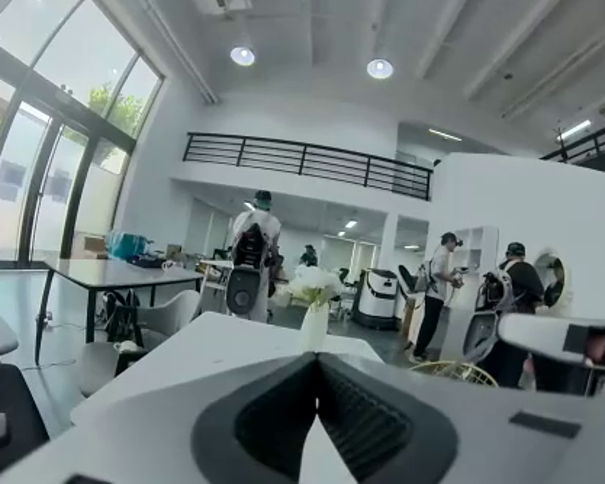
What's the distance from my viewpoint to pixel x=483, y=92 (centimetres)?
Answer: 409.9 cm.
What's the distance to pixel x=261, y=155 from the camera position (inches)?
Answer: 193.8 in.
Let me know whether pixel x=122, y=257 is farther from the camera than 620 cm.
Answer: No.
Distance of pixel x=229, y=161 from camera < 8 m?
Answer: Yes.
